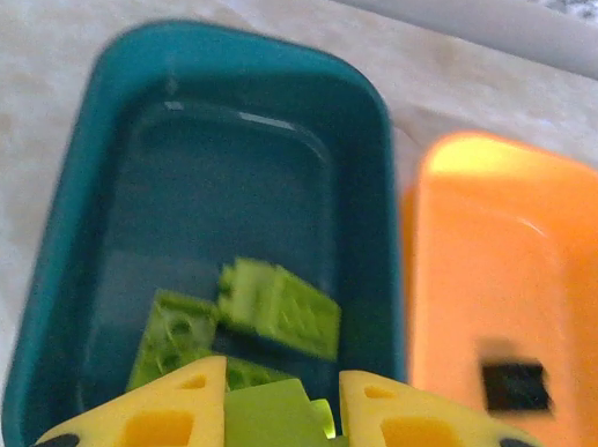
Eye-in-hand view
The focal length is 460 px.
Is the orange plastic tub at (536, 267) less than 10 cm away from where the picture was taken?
no
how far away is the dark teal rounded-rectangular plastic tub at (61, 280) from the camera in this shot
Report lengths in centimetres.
approx. 19.9 cm
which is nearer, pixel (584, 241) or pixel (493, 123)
pixel (584, 241)
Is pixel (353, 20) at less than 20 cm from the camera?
no
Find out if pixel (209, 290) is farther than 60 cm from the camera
no
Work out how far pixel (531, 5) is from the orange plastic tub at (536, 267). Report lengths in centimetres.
approx. 24.2 cm
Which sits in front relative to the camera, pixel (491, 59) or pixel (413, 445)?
pixel (413, 445)
